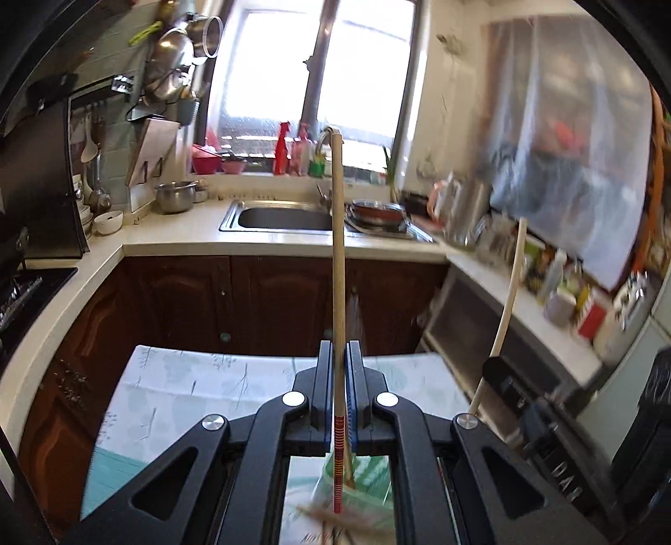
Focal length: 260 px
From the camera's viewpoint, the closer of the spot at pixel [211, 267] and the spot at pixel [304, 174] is the spot at pixel [211, 267].
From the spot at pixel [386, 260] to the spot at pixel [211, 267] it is 56.5cm.
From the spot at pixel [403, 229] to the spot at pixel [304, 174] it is 59.9cm.
